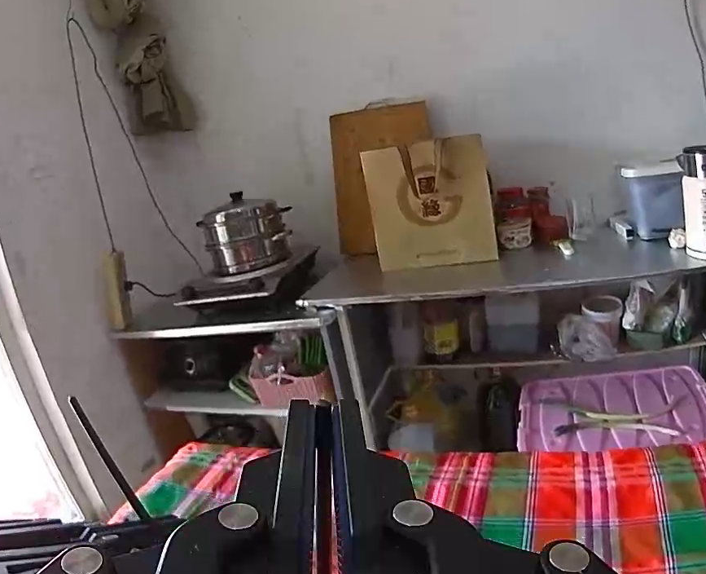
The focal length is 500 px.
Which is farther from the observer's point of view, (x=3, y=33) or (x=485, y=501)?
(x=3, y=33)

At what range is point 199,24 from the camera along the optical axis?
1.53 meters

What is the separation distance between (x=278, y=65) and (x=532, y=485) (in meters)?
1.46

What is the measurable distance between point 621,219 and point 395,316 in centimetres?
73.4

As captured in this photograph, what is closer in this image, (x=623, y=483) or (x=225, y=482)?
(x=623, y=483)

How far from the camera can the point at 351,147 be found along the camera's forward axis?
59.29 inches

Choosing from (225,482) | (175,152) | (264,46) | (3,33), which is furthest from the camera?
(175,152)

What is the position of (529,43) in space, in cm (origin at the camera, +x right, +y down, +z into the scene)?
(52.6, -70.5, 127.9)

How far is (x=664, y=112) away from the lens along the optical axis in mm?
1208

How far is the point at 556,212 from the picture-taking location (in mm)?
1390

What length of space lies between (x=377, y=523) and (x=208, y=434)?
1.68m

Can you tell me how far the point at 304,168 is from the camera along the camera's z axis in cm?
160.9

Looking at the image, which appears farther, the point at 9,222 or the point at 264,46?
the point at 264,46

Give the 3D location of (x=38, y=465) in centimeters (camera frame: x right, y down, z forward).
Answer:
(-98.7, 57.1, 128.9)

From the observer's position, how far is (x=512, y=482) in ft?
1.61

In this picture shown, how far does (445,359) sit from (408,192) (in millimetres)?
535

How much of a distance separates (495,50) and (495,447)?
1215 mm

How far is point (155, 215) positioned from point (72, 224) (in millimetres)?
363

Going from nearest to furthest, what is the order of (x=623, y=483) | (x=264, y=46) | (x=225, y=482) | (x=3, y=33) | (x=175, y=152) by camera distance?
(x=623, y=483)
(x=225, y=482)
(x=3, y=33)
(x=264, y=46)
(x=175, y=152)

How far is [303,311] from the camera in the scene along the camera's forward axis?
1.24 metres

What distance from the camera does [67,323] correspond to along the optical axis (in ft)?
4.19

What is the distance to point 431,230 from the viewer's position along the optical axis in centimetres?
126.8

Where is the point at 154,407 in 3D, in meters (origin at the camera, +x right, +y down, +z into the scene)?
(-0.637, 0.389, 1.499)
